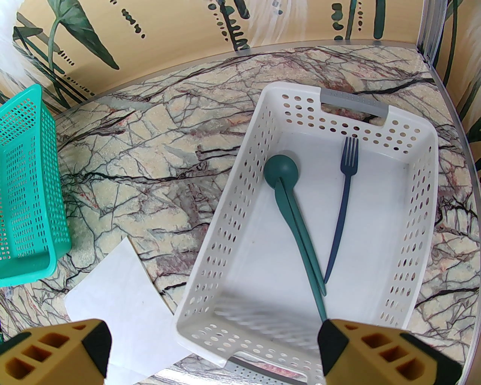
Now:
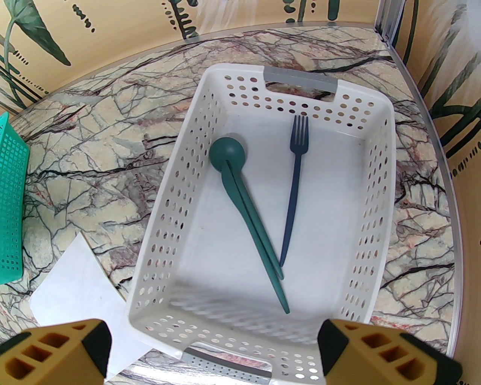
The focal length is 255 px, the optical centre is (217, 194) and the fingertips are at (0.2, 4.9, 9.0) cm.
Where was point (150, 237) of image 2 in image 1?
[207, 249]
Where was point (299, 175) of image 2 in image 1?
[348, 196]
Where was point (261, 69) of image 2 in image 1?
[318, 91]
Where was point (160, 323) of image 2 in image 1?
[205, 332]
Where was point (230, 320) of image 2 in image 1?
[271, 332]
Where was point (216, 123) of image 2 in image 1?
[271, 140]
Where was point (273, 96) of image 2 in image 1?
[327, 117]
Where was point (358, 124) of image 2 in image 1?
[404, 148]
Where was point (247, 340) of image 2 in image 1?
[285, 351]
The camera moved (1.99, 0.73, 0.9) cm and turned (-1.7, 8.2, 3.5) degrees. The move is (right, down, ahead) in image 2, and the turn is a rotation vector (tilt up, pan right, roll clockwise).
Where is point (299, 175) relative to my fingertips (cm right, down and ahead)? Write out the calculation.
In image 1: (348, 196)
Lens distortion: small
Without the rotation = (348, 196) rotated by (1.7, -8.2, -3.5) degrees = (305, 182)
Disparity in y = 182 − 175 = 7 px, too small to triangulate
Estimated depth ≈ 28.3 cm
Right of the camera ≈ 9.5 cm
Down from the camera ≈ -2.2 cm
Offset = (right, down, depth) − fingertips = (9.5, -2.2, 28.3) − (0.2, 4.9, 9.0) = (9.3, -7.1, 19.3) cm
Between the fingers? no
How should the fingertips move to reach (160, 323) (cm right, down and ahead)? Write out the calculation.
In image 1: (205, 332)
Lens distortion: too large to triangulate
Estimated depth ≈ 22.6 cm
Right of the camera ≈ -5.7 cm
Down from the camera ≈ 13.0 cm
Offset = (right, down, depth) − fingertips = (-5.7, 13.0, 22.6) − (0.2, 4.9, 9.0) = (-5.9, 8.1, 13.6) cm
Between the fingers? no
